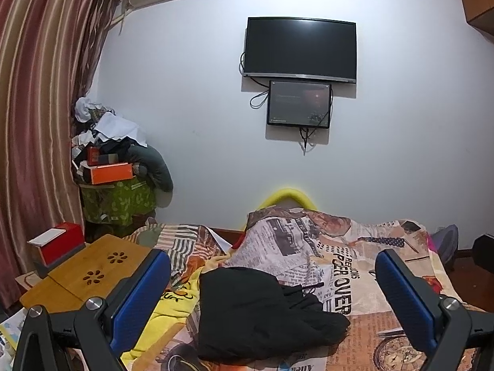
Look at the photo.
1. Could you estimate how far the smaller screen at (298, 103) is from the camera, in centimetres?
Around 146 centimetres.
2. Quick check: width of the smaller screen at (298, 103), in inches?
I'd say 15 inches.
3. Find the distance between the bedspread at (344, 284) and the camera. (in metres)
Depth: 0.57 metres.
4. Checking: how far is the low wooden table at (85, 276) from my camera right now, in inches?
Roughly 22 inches from the viewpoint.
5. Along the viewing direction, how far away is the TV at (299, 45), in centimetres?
Close to 139 centimetres.
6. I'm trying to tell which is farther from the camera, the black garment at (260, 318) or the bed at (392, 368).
the black garment
